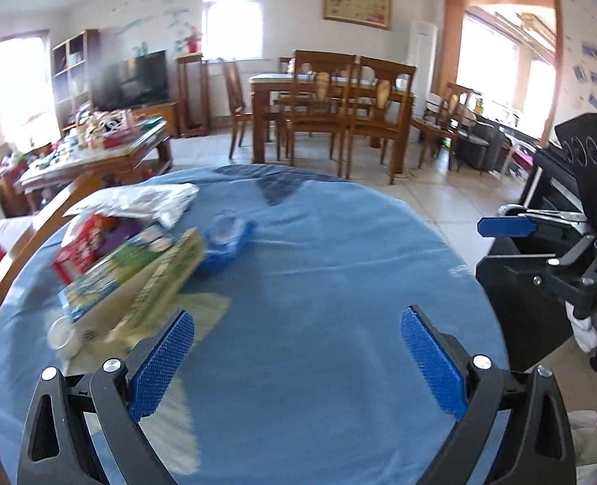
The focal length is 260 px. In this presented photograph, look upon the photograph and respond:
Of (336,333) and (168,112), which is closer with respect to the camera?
(336,333)

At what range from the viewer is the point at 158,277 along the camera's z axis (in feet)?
0.586

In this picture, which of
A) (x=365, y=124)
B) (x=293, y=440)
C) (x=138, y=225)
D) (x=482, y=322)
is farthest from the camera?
(x=365, y=124)

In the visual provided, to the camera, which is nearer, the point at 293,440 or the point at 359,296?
the point at 293,440

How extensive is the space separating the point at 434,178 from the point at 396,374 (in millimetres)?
2547

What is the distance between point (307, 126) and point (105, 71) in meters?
2.996

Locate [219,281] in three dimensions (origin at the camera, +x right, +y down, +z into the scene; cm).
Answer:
(-7.0, 3.4, 22.3)

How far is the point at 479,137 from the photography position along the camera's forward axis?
2.299 metres

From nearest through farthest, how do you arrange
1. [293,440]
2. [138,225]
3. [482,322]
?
[293,440]
[482,322]
[138,225]

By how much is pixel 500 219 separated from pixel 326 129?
1.829 meters

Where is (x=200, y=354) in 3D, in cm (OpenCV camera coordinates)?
(-7.1, 8.1, 16.7)

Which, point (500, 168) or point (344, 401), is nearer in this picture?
point (344, 401)

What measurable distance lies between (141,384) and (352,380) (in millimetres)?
136

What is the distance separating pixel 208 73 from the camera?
2.620 meters

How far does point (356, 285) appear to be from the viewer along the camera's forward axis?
0.738 ft

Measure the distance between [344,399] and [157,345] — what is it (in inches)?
4.82

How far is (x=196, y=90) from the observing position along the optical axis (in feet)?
8.753

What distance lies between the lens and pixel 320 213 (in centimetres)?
30.7

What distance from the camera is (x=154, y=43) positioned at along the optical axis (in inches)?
90.90

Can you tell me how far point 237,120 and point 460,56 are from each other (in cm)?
332.4

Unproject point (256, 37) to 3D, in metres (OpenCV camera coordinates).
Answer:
(-0.533, -2.628, 2.541)

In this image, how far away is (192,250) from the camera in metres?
0.209

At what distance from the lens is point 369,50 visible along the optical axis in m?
2.695
